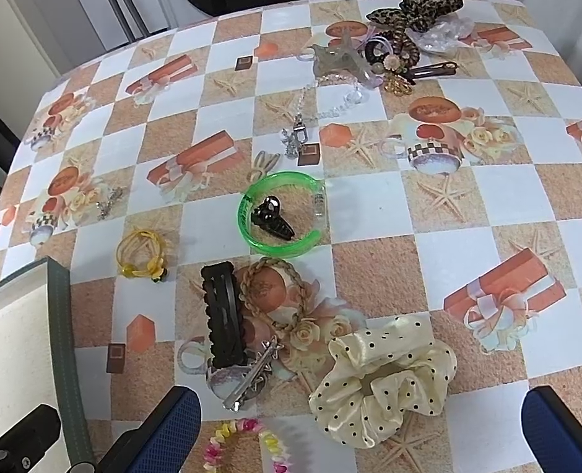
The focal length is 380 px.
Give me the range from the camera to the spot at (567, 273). 9.9 inches.
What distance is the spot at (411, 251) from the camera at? 11.3 inches.
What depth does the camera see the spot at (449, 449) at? 8.4 inches.
